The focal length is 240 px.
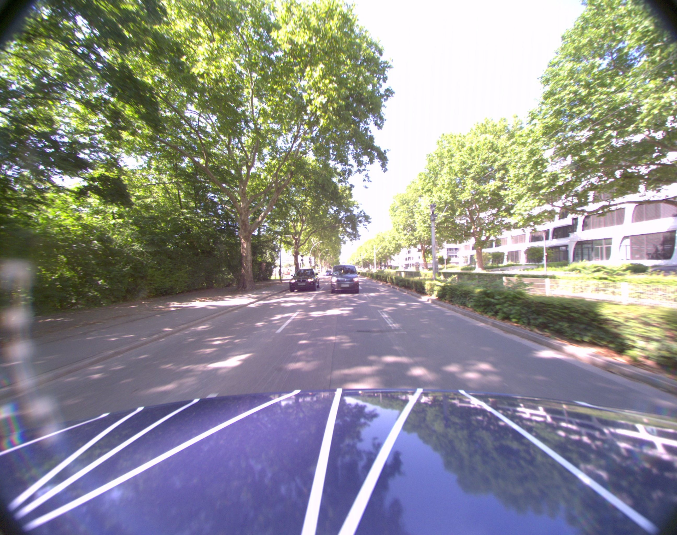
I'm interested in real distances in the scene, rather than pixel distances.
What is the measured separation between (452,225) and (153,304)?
143 feet

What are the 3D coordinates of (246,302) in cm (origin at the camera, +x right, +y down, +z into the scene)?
(-491, 172, 1252)

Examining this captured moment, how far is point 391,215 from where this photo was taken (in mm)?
66211

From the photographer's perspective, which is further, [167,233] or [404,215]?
[404,215]

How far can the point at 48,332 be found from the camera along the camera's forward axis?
22.8 ft

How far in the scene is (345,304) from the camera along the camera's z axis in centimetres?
1111

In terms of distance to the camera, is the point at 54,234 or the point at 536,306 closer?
the point at 536,306

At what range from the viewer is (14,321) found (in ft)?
26.3

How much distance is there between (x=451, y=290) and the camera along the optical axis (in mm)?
9634

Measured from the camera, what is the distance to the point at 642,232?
90.3ft

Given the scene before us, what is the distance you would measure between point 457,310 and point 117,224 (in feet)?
52.4

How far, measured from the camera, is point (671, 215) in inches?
991

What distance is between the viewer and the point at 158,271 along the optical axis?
13.6m

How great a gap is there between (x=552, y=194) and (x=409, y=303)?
2081cm

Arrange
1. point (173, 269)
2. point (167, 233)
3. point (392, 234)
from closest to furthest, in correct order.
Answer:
point (173, 269) → point (167, 233) → point (392, 234)

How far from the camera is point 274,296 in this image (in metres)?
16.1

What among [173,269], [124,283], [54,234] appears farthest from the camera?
[173,269]

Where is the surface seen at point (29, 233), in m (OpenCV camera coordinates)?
(-10.53, -1.25, 8.07)

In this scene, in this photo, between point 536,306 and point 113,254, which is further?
point 113,254

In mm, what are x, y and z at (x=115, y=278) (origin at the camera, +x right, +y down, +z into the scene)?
(-10408, 383, 11029)

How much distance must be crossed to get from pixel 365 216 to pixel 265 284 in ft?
65.9

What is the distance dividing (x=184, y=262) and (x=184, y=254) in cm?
52

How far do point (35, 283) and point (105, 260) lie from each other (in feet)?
13.0
